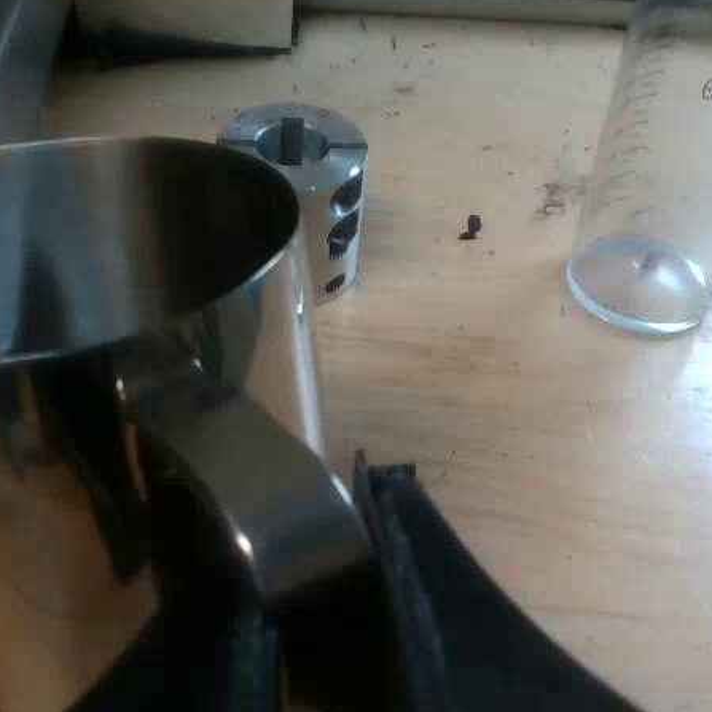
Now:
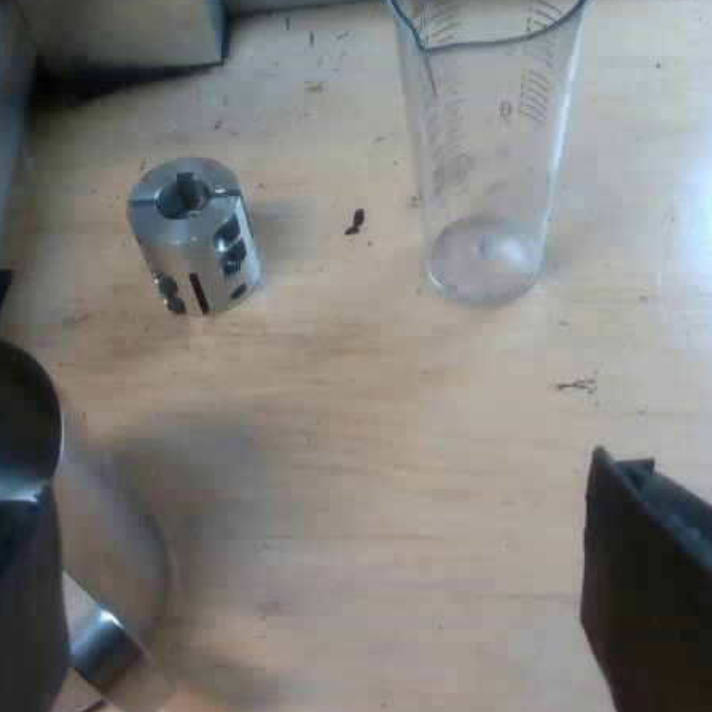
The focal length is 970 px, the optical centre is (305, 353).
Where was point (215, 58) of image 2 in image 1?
[285, 42]
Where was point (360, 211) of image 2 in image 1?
[475, 217]
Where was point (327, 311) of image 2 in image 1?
[447, 321]
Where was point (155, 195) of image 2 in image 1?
[255, 135]
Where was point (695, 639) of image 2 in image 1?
on the gripper
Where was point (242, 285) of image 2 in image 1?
[341, 276]
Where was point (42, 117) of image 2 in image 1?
[65, 76]
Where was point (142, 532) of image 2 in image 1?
hidden
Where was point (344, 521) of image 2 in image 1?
[507, 584]
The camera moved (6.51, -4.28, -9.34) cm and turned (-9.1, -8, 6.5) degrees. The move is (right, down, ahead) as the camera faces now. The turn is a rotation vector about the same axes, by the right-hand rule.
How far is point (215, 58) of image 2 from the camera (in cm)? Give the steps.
In image 1: (285, 42)
Lens distortion: small
Corrected for the turn = (285, 42) rotated by (9.1, 8, -6.5) degrees = (377, -144)
Parallax in y = -144 - 58 = -202 px
Pixels from centre = -144 - 353 = -497 px
Depth = (focal length · move down - pixels from centre · move ahead) / parallax = (970 · (-4.28) - (-497) · (-9.34)) / (-202) = (-4151.6 - 4641.98) / (-202) = -8793.58 / (-202) = 43.5 cm
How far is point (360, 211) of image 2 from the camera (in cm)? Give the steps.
In image 1: (475, 217)
Lens distortion: small
Corrected for the turn = (475, 217) rotated by (9.1, 8, -6.5) degrees = (601, 19)
Parallax in x = 601 - 360 = 241 px
Pixels from centre = 601 - 305 = 296 px
Depth = (focal length · move right - pixels from centre · move ahead) / parallax = (970 · 6.51 - 296 · (-9.34)) / 241 = (6314.7 - (-2764.64)) / 241 = 9079.34 / 241 = 37.7 cm
